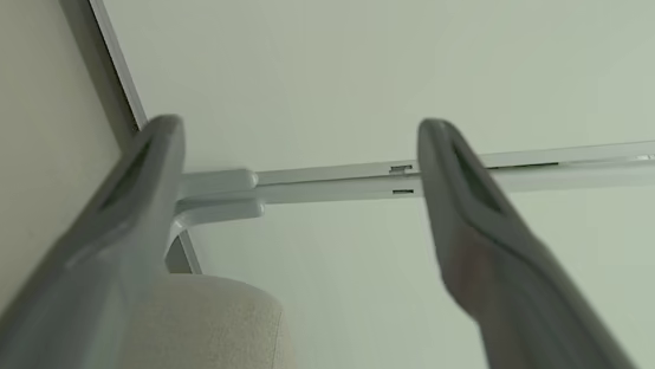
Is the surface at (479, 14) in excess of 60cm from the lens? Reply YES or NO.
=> YES.
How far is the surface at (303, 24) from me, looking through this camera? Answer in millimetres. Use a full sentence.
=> Seen from the camera, the surface at (303, 24) lies at a depth of 811mm.
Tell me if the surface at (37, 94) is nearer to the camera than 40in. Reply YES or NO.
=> YES.
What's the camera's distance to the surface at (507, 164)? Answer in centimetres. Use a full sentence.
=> The range from the camera to the surface at (507, 164) is 94.9cm.
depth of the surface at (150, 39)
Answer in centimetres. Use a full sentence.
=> The estimated depth of the surface at (150, 39) from the camera is 83.6cm.
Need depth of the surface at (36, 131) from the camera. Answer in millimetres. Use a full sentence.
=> From the lens, the surface at (36, 131) is about 779mm away.
